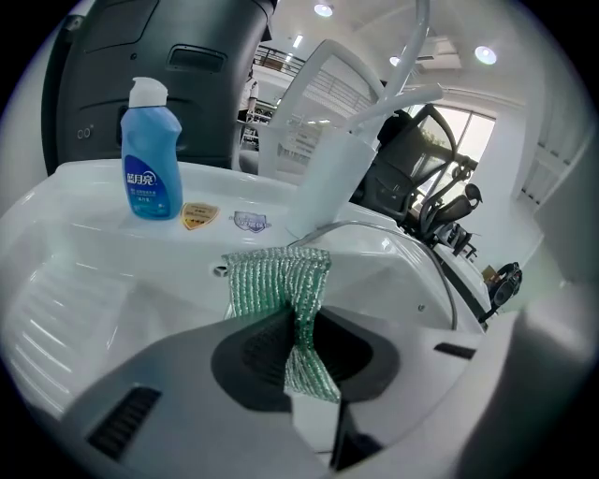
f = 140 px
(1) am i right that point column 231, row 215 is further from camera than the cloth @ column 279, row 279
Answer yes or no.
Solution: Yes.
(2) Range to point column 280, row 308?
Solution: That's 9.5 centimeters.
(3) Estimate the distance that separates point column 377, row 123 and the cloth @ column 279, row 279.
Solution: Roughly 16.8 centimeters.
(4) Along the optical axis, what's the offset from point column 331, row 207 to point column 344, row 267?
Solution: Approximately 5.2 centimeters.
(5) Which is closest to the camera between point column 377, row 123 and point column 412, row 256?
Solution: That's point column 377, row 123.
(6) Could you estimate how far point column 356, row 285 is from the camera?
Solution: About 22.4 centimeters.
